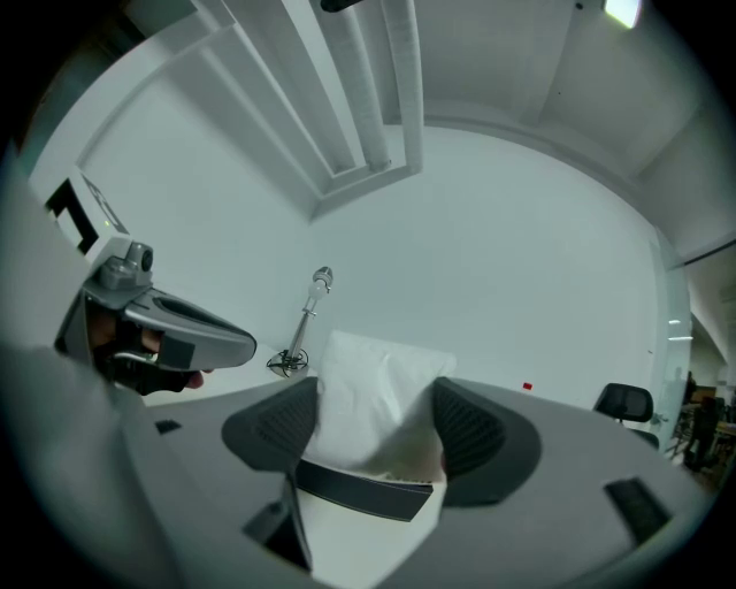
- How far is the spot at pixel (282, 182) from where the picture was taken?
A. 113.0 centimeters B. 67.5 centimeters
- B
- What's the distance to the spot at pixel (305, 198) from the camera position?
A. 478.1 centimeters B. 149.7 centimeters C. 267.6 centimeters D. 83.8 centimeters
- D
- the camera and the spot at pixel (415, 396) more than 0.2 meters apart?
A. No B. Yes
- A
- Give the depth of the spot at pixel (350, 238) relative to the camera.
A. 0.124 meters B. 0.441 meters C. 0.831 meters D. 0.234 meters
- C
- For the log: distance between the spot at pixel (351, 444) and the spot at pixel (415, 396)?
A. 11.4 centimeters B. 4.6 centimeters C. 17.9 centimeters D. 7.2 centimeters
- B
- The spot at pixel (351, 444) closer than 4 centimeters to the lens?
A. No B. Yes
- A
